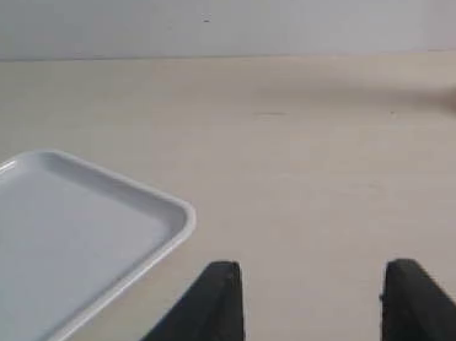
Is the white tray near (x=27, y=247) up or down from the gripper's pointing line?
down
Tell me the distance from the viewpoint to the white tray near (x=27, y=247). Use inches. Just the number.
16.4
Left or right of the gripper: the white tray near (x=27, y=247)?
left
